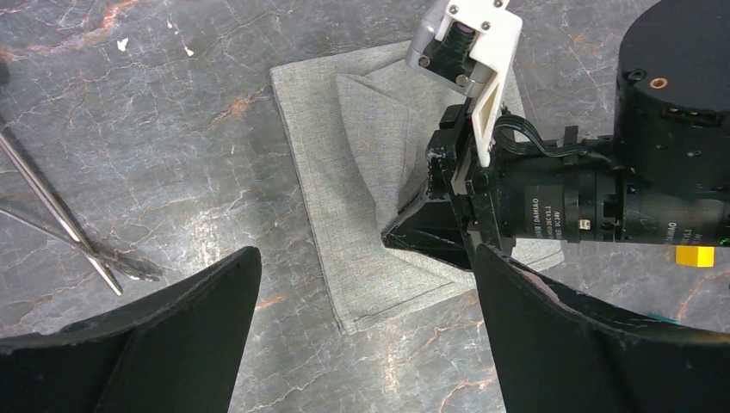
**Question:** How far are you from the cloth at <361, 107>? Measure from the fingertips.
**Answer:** 20.6 centimeters

